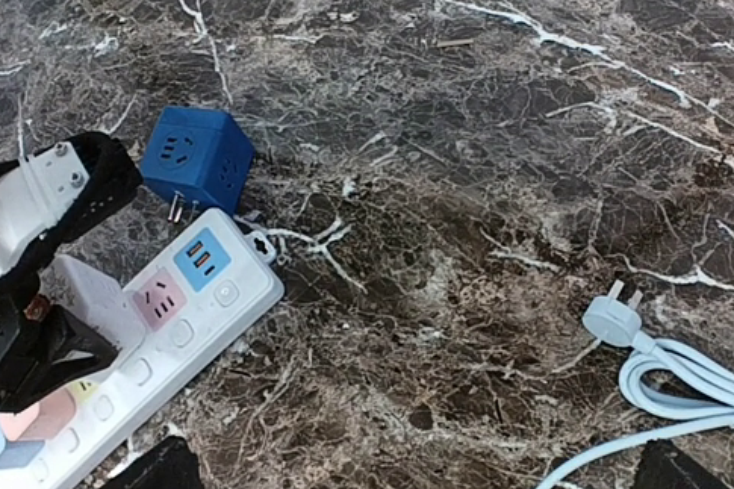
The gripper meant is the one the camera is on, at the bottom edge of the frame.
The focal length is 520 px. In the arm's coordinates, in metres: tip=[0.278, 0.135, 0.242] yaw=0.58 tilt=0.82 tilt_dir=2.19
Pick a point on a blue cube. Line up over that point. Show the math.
Blue cube: pixel (197, 159)
Where the gripper would land: (437, 430)
Error right in the image ≈ -0.156 m
Error up in the image ≈ 0.168 m
Image right, in the arm's axes = (cos(yaw), sin(yaw)) = (cos(0.58), sin(0.58)) = (0.836, 0.548)
Image up, in the arm's axes = (-sin(yaw), cos(yaw)) = (-0.548, 0.836)
Move = error right × image right + error up × image up = -0.156 × (0.836, 0.548) + 0.168 × (-0.548, 0.836) = (-0.222, 0.055) m
Goal = tip + move = (0.278, 0.135) + (-0.222, 0.055) = (0.056, 0.190) m
Distance to move = √((-0.222)² + 0.055²) = 0.229 m
Already lined up (within 0.02 m)? 0.229 ≥ 0.02, so no
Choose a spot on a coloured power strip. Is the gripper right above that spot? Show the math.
Coloured power strip: pixel (211, 283)
Where the gripper would land: (437, 430)
Error right in the image ≈ -0.147 m
Error up in the image ≈ 0.091 m
Image right, in the arm's axes = (cos(yaw), sin(yaw)) = (cos(0.58), sin(0.58)) = (0.836, 0.548)
Image up, in the arm's axes = (-sin(yaw), cos(yaw)) = (-0.548, 0.836)
Move = error right × image right + error up × image up = -0.147 × (0.836, 0.548) + 0.091 × (-0.548, 0.836) = (-0.173, -0.004) m
Goal = tip + move = (0.278, 0.135) + (-0.173, -0.004) = (0.105, 0.131) m
Distance to move = √((-0.173)² + (-0.004)²) = 0.173 m
Lined up (within 0.02 m)? 0.173 ≥ 0.02, so no
